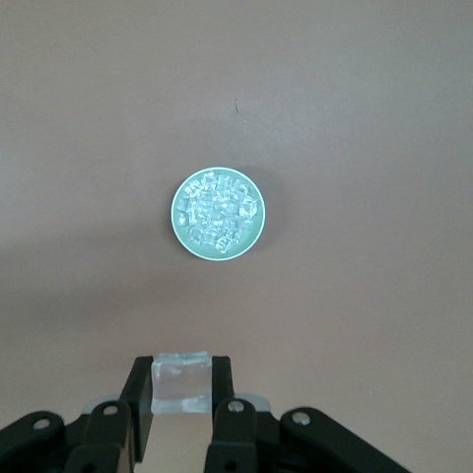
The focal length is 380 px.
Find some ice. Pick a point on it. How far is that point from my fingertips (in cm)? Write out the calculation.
Where the fingertips would meet: at (182, 376), depth ~ 16.4 cm
Ice: at (181, 374), depth ~ 15.1 cm
Ahead = object depth - fingertip depth = 15.1 - 16.4 = -1.3 cm
Right of the fingertips ~ 0.1 cm
Down from the fingertips ~ -0.5 cm
Distance = sqrt(ahead**2 + right**2 + down**2) = sqrt((-1.3)**2 + 0.1**2 + (-0.5)**2) = 1.4 cm
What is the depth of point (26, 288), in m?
0.63
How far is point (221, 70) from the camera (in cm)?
55.6
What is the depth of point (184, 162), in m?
0.58
